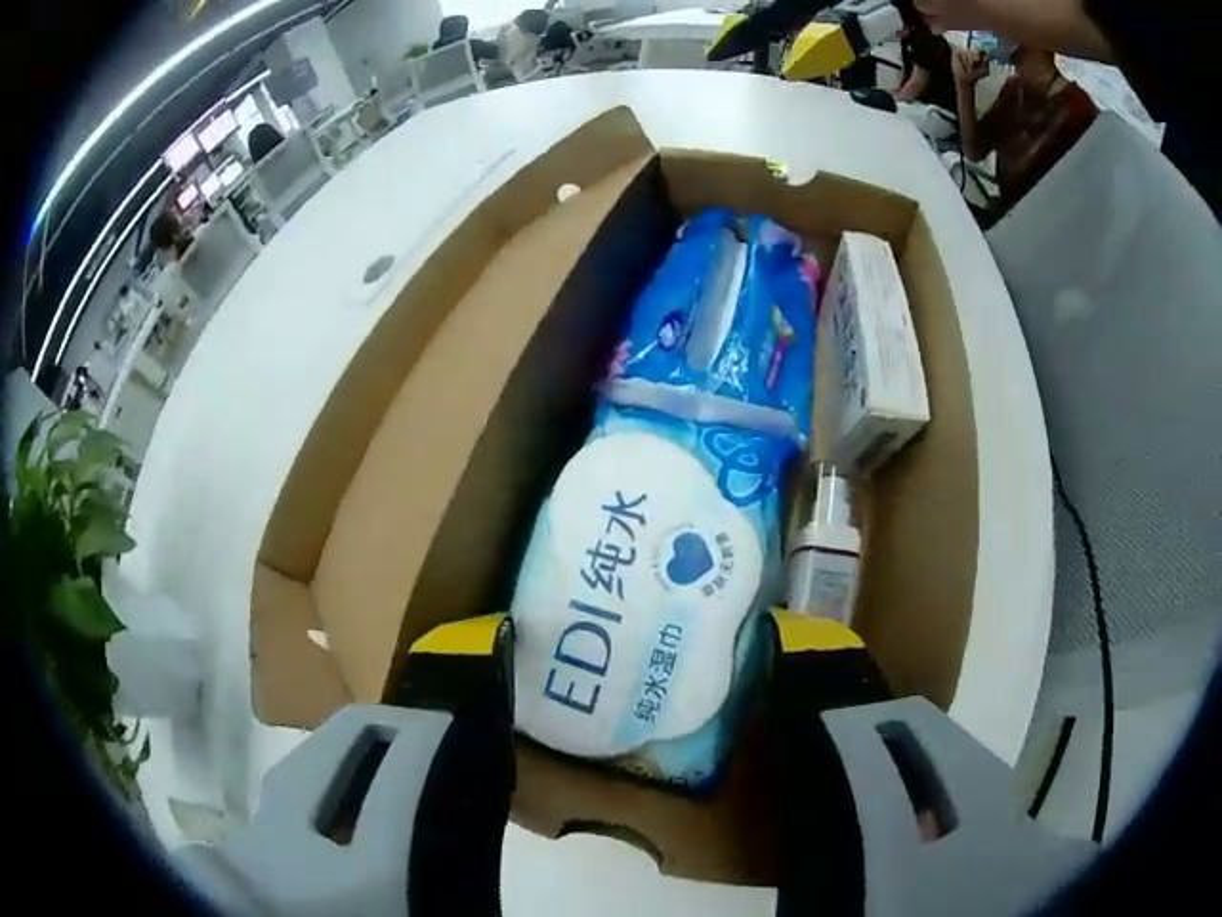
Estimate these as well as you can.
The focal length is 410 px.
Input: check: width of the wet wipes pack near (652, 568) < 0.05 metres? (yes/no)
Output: no
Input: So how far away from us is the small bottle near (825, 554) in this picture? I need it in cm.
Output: 14.4
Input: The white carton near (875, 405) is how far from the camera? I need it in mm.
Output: 133
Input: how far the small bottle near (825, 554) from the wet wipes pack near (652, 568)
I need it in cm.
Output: 7.5
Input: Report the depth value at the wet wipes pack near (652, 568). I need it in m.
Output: 0.120
